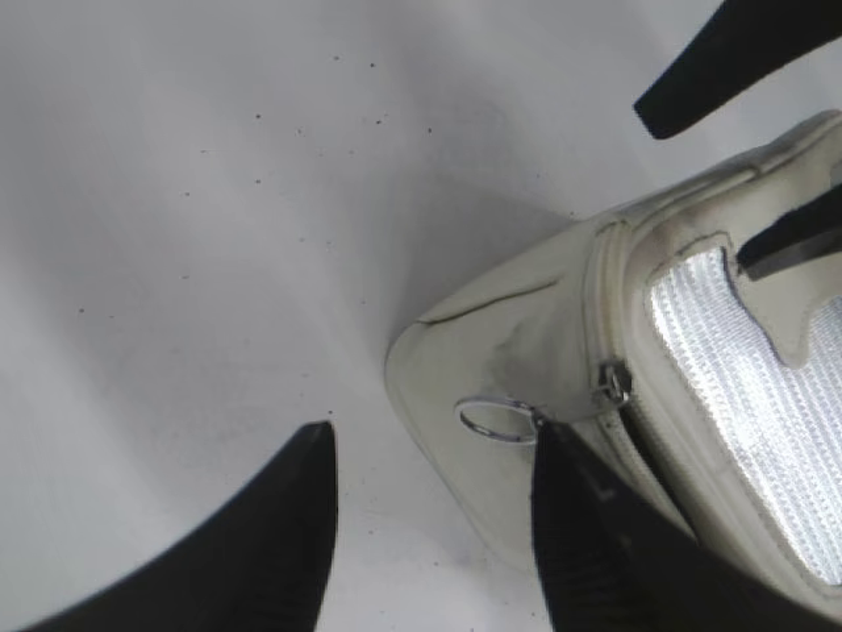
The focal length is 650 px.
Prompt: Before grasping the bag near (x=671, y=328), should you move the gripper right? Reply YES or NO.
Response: YES.

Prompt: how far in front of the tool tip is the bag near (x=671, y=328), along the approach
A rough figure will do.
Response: ~7 cm.

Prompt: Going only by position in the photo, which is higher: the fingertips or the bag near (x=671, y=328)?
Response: The bag near (x=671, y=328).

